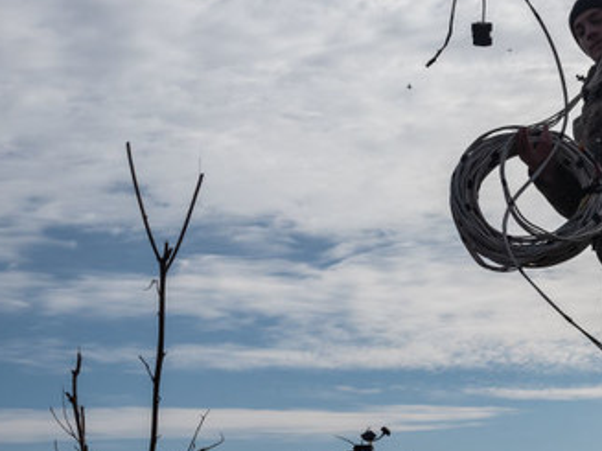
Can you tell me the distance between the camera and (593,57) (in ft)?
16.5

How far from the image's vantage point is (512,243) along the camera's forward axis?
182 inches

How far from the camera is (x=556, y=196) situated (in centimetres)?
481

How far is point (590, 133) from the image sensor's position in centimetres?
484

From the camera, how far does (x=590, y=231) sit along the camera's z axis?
4.31m

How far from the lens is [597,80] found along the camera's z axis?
471 centimetres

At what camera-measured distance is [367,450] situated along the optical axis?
477 centimetres

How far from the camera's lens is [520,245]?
15.1ft
